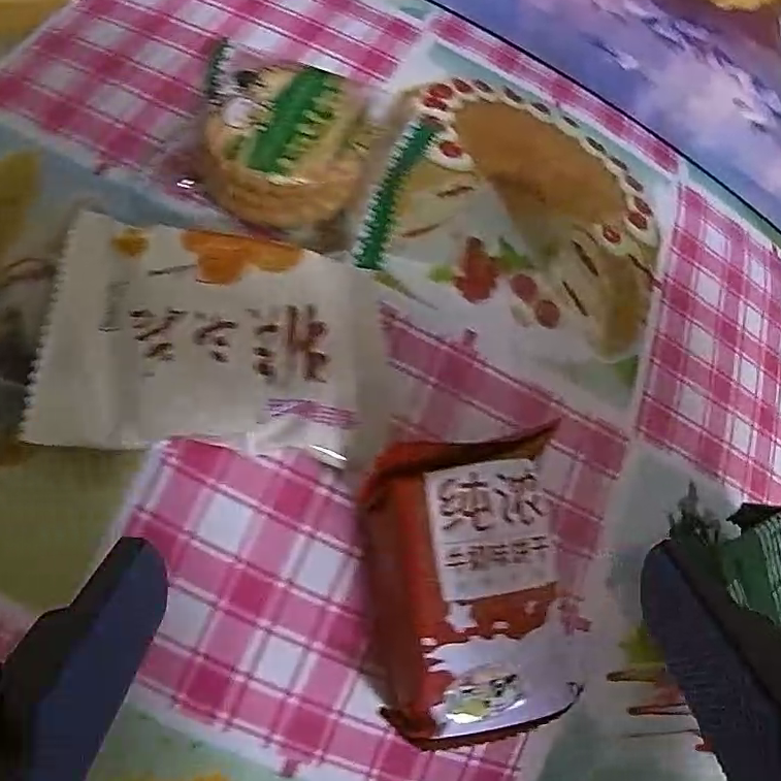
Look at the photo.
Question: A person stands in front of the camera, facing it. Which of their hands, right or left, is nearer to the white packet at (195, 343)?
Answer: right

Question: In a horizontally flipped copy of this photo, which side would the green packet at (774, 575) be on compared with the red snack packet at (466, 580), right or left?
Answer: left

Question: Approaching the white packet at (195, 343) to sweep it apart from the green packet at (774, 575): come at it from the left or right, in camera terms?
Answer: right

